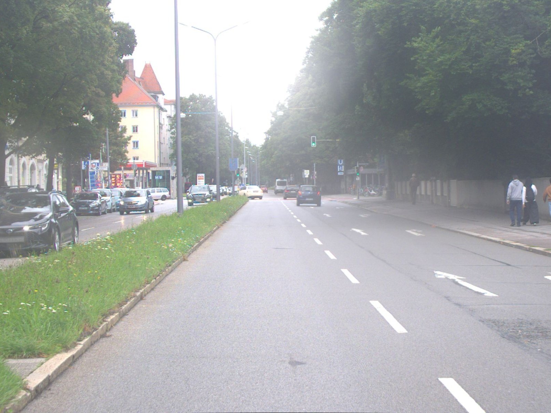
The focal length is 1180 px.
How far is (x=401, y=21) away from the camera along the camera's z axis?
1751 inches

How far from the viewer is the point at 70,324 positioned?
10335mm

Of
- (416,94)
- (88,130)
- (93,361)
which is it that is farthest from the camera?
(88,130)

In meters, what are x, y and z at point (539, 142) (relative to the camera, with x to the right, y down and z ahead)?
(10.03, -2.43, 44.84)

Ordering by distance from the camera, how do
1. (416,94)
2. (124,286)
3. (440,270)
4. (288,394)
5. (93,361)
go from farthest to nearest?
(416,94) > (440,270) > (124,286) > (93,361) > (288,394)

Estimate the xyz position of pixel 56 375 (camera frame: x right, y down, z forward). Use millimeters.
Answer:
(-1651, 1269, 8928)

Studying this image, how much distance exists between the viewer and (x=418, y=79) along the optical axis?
51684 mm

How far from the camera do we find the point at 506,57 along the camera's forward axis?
40918mm

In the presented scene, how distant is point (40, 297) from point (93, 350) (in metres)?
1.01

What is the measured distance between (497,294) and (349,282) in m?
2.78

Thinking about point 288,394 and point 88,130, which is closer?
point 288,394

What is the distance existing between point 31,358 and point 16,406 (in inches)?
88.4

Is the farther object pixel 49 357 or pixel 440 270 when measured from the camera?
pixel 440 270

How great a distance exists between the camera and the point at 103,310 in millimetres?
11695

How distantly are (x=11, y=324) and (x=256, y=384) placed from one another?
2.64 metres

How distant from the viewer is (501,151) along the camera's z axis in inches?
2227

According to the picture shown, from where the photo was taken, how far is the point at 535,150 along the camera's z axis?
45.0 meters

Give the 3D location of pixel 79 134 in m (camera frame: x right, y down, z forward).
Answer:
(-11.33, -4.15, 68.16)

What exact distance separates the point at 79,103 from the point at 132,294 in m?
50.0

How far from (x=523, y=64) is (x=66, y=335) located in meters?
32.2

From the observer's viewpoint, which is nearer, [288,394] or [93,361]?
[288,394]

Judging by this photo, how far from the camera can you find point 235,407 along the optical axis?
818cm

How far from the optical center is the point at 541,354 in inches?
422
